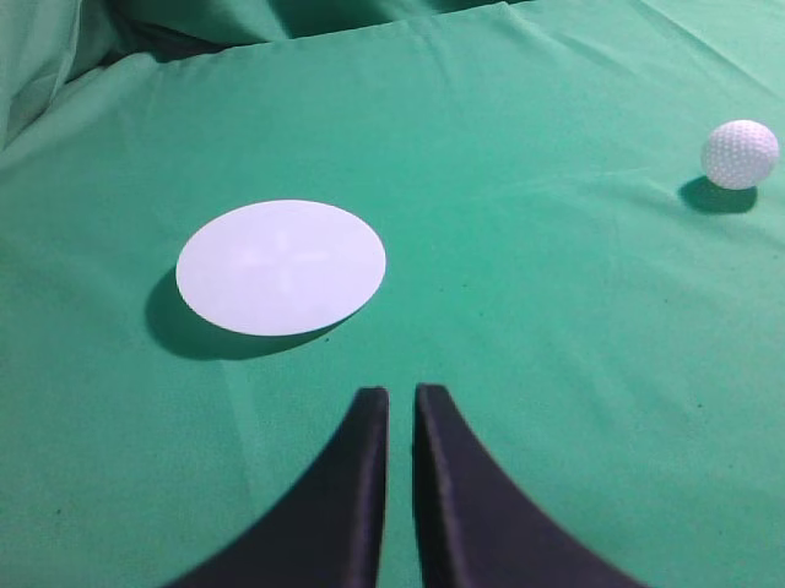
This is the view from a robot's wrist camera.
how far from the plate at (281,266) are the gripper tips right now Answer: around 240 mm
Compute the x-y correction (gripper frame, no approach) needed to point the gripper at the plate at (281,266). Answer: left 68 mm, then down 48 mm
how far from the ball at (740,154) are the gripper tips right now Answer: around 310 mm
